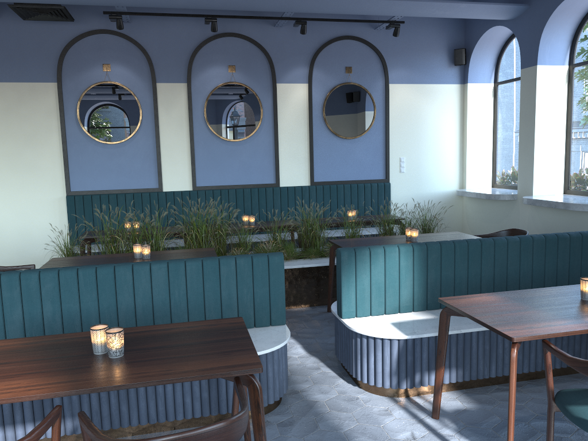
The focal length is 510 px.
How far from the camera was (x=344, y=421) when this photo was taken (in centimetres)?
309

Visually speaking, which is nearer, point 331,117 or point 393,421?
point 393,421

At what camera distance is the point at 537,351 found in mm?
3526

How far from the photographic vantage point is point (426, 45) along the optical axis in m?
7.99

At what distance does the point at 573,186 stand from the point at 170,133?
555 cm

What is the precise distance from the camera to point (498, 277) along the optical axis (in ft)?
12.6

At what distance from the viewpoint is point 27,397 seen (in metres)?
1.89

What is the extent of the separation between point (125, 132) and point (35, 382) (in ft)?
18.5

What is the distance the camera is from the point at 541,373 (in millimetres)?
3595

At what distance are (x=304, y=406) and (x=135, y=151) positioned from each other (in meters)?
5.05

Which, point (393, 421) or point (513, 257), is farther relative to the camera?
point (513, 257)

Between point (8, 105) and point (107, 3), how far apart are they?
2195 millimetres

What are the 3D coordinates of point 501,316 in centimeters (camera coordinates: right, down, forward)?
(107, 50, 264)

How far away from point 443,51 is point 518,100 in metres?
1.39

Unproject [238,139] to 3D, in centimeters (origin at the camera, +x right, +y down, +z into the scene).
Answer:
(-82, -120, 750)

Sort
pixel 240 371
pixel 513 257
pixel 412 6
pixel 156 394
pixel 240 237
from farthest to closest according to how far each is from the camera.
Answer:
pixel 412 6
pixel 240 237
pixel 513 257
pixel 156 394
pixel 240 371

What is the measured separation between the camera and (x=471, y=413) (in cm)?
315

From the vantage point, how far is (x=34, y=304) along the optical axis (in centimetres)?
314

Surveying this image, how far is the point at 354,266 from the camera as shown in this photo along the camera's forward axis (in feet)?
11.7

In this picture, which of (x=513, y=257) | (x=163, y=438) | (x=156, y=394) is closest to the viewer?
(x=163, y=438)

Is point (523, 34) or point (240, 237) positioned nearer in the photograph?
point (240, 237)

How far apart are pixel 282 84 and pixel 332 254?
3.43 metres

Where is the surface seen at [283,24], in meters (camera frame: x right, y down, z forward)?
(-0.15, -2.82, 7.34)
